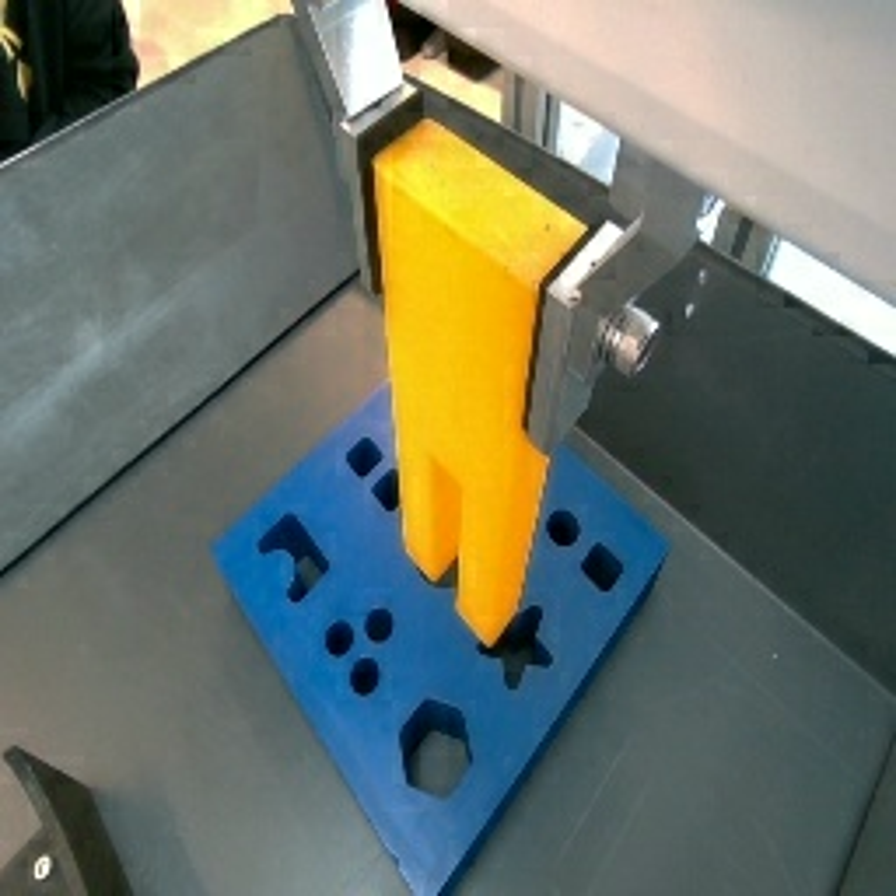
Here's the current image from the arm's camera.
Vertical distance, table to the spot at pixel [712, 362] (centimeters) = 9
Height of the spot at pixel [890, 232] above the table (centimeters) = 34
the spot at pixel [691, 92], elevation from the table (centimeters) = 34
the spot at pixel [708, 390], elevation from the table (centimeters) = 8
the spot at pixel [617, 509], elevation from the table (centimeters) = 5
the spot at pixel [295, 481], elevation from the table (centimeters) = 5
